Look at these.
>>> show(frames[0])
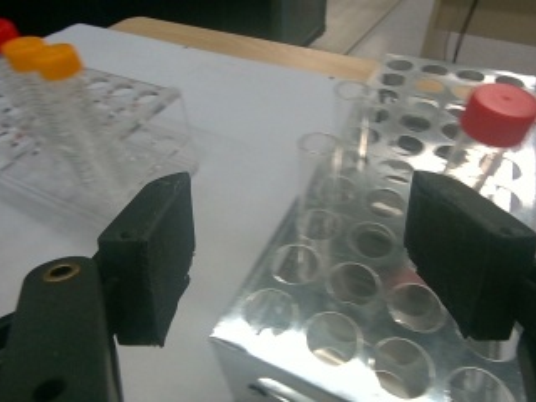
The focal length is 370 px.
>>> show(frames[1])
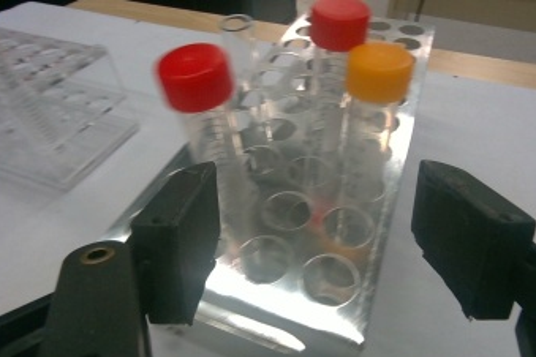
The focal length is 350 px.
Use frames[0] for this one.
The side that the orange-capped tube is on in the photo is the left.
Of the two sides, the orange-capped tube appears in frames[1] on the right.
